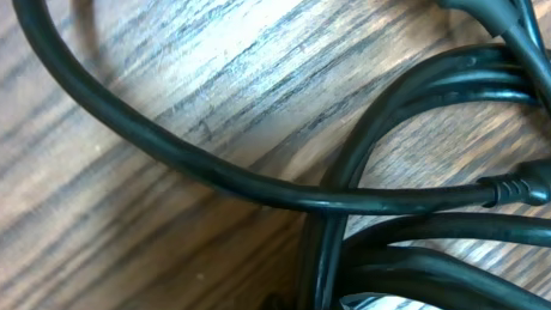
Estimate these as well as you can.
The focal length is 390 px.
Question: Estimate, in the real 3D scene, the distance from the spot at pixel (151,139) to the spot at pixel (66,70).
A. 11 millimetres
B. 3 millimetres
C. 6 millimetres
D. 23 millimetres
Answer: D. 23 millimetres

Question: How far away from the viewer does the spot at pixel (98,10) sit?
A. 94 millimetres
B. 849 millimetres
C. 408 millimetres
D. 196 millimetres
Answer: A. 94 millimetres

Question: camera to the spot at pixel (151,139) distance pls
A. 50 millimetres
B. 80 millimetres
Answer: B. 80 millimetres

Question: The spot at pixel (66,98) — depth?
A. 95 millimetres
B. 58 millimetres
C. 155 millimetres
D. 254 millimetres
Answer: A. 95 millimetres

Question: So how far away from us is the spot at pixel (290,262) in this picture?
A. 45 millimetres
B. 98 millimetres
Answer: B. 98 millimetres

